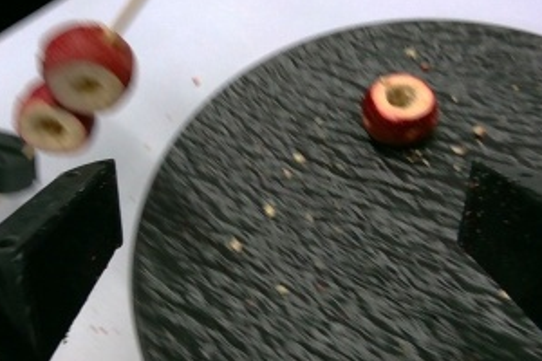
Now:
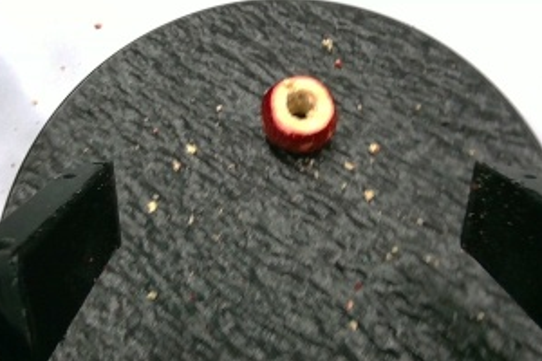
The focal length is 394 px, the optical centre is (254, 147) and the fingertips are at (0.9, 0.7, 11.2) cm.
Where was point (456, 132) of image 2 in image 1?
out of view
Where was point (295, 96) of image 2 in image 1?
[393, 92]
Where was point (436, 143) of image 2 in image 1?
out of view
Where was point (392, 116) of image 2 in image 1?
[493, 102]
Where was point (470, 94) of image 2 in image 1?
out of view
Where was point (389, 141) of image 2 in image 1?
[494, 124]
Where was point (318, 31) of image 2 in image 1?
[405, 44]
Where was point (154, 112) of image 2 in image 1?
[263, 129]
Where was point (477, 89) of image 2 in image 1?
out of view
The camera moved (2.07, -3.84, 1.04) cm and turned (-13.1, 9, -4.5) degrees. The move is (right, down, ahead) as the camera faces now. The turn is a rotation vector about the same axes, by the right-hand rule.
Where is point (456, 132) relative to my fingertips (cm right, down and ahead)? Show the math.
In image 1: out of view, so can't triangulate
Depth by eye ≈ 15.3 cm
Right of the camera = (x - centre x) × depth / focal length = (456 - 254) × 15.3 / 394 = 7.8 cm
Down from the camera = (y - centre y) × depth / focal length = (132 - 147) × 15.3 / 394 = -0.6 cm
Offset = (right, down, depth) - fingertips = (7.8, -0.6, 15.3) - (0.9, 0.7, 11.2) = (6.9, -1.3, 4.1) cm
Between the fingers? no
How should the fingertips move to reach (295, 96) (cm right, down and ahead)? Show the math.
In image 1: (393, 92)
Lens distortion: small
Without the rotation = (393, 92) rotated by (13.1, -9, 4.5) degrees = (340, 9)
Shift in y = 9 - 96 = -87 px
Pixels from centre = 9 - 147 = -138 px
Depth = (focal length × move down - pixels from centre × move ahead) / shift = (394 × (-3.84) - (-138) × 1.04) / (-87) = (-1512.96 - (-143.52)) / (-87) = -1369.44 / (-87) = 15.7 cm
Right of the camera = (x - centre x) × depth / focal length = (295 - 254) × 15.7 / 394 = 1.6 cm
Down from the camera = (y - centre y) × depth / focal length = (96 - 147) × 15.7 / 394 = -2.0 cm
Offset = (right, down, depth) - fingertips = (1.6, -2.0, 15.7) - (0.9, 0.7, 11.2) = (0.7, -2.7, 4.5) cm
Between the fingers? no
